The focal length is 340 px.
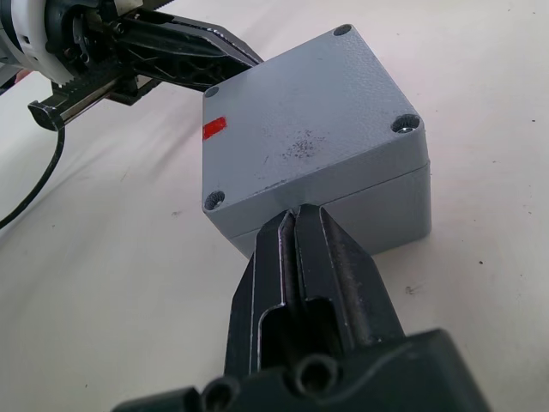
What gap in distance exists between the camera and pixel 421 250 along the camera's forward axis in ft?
0.422

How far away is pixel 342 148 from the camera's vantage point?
0.095 metres

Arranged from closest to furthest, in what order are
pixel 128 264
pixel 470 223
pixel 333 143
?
pixel 333 143
pixel 470 223
pixel 128 264

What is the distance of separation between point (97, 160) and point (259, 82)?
7.44 inches

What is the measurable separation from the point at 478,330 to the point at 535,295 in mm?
24

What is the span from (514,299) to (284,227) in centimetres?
8.6

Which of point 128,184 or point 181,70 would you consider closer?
point 181,70

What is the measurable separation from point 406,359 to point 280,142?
0.244 ft

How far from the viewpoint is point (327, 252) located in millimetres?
73

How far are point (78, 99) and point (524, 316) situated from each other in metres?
0.196

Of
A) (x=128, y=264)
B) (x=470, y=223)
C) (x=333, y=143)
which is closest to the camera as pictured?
(x=333, y=143)

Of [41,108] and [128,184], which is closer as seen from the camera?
[41,108]

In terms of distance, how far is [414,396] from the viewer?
0.140ft

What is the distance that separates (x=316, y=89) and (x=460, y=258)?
0.081 metres

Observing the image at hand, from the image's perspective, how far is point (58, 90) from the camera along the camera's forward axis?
14.9cm

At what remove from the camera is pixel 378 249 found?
130 millimetres

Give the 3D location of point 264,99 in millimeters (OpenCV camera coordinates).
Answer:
(-4, -39, 125)

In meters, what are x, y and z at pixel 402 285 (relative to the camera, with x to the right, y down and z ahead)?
(0.046, 0.030, 0.122)

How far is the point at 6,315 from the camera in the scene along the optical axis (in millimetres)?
197

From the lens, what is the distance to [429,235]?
13.2 cm

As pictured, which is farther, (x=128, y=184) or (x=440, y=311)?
(x=128, y=184)

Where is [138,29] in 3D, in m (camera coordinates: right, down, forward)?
(-0.067, -0.084, 0.162)

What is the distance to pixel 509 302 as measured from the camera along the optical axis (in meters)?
0.113
